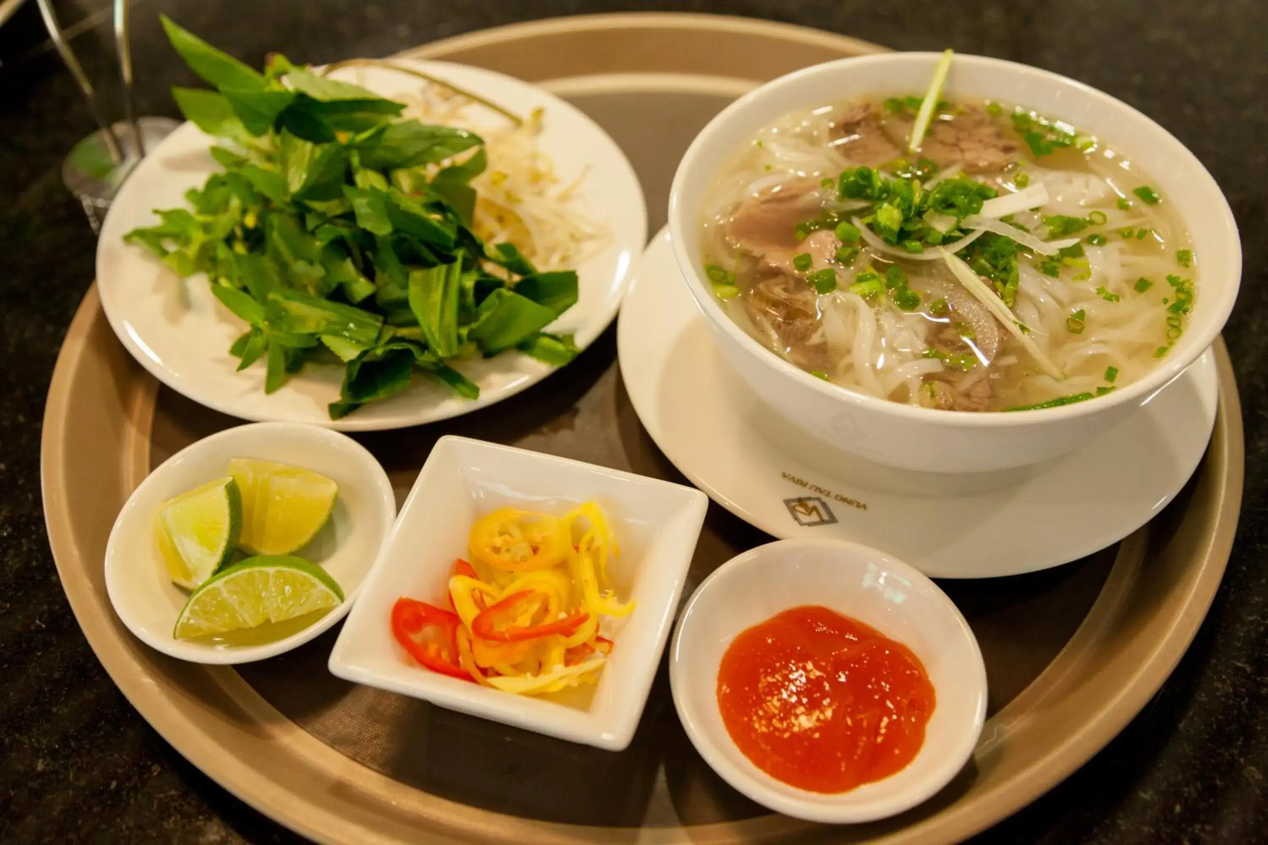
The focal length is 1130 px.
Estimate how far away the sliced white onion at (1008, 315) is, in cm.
39.1
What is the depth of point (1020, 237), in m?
0.403
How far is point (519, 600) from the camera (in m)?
0.368
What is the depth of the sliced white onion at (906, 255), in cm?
40.8
